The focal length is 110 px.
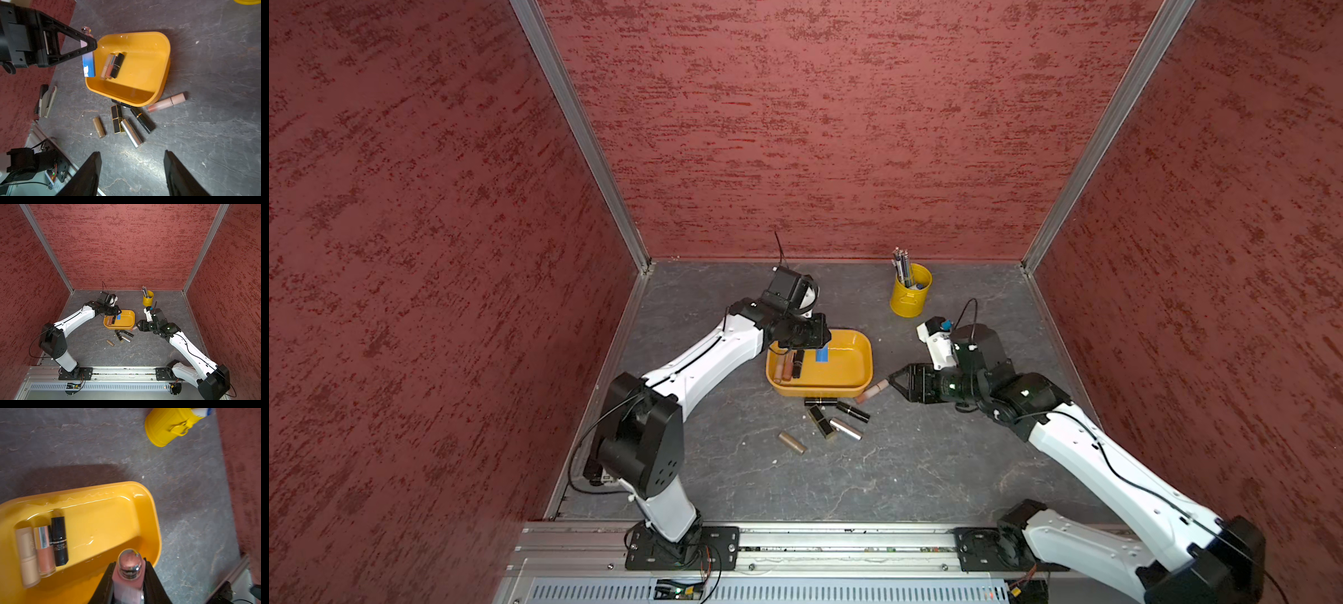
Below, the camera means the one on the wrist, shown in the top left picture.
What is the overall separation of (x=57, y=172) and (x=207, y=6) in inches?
26.78

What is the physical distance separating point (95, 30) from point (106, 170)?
19.85 inches

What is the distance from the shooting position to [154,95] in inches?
8.73

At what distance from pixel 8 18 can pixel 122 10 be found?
38.5 cm

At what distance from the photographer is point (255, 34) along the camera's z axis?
0.688 feet

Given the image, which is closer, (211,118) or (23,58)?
(23,58)

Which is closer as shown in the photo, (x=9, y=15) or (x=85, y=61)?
(x=9, y=15)

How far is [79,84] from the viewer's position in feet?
1.527

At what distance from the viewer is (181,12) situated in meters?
0.293

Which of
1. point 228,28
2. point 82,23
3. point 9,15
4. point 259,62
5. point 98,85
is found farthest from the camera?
point 82,23

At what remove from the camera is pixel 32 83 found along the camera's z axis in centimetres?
58.9

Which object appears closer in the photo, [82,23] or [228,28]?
[228,28]

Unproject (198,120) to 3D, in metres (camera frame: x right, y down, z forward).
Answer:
(0.145, 0.044, 0.234)

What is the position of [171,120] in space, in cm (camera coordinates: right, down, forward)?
(9.7, 5.0, 26.1)

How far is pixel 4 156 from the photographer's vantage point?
0.325 meters

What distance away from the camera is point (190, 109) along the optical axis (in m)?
0.245

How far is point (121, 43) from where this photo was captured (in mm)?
331

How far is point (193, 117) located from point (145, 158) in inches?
5.80

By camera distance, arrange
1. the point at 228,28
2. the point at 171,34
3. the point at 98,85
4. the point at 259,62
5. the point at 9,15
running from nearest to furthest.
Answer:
the point at 9,15 < the point at 259,62 < the point at 228,28 < the point at 171,34 < the point at 98,85

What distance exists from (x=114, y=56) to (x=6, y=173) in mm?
432

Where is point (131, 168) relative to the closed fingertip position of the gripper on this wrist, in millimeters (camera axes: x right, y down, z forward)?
(1, 124, 194)

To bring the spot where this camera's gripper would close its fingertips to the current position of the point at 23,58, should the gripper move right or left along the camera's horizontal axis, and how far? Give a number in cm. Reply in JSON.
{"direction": "left", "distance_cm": 13.1}

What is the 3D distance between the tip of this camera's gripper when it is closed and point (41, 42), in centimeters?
17.4

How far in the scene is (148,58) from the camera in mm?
314

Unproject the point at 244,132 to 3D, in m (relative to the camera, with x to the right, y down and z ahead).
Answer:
(0.204, 0.058, 0.197)

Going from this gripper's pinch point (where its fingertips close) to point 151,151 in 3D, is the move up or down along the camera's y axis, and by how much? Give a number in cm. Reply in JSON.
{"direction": "down", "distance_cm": 7.4}

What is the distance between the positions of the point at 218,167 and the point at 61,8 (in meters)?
0.910
